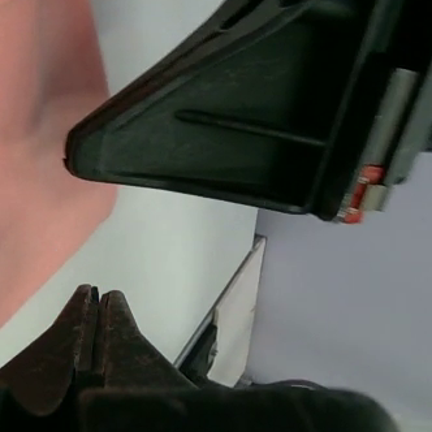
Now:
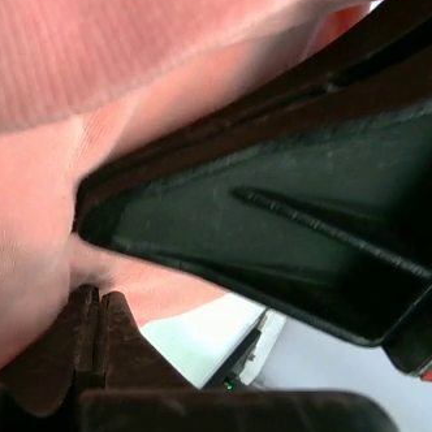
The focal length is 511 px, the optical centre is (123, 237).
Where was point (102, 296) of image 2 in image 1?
on the gripper
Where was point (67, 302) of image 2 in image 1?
on the gripper
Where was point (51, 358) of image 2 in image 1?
on the gripper
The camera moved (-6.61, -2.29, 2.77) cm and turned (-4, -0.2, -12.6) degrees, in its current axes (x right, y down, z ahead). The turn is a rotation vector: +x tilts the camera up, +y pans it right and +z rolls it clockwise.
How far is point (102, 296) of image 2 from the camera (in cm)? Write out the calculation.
Same point in image 1: it moves with the camera, so can't triangulate
Depth by eye ≈ 13.4 cm
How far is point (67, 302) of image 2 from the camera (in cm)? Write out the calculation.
Same point in image 1: it moves with the camera, so can't triangulate
Depth by eye ≈ 12.2 cm
